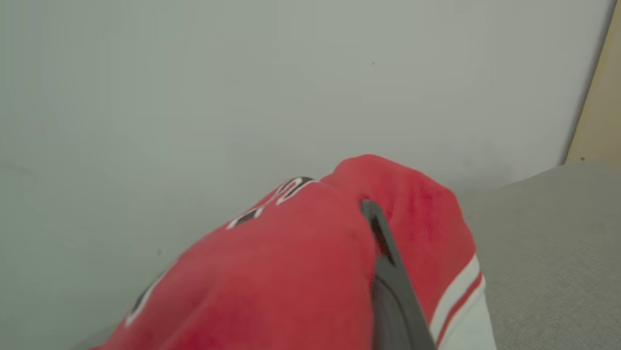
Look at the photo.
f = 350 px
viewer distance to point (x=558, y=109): 84 cm.
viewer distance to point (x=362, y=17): 56 cm.
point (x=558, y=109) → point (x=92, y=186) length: 102 cm.
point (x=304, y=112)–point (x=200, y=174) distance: 19 cm.
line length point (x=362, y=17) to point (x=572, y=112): 71 cm.
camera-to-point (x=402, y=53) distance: 61 cm.
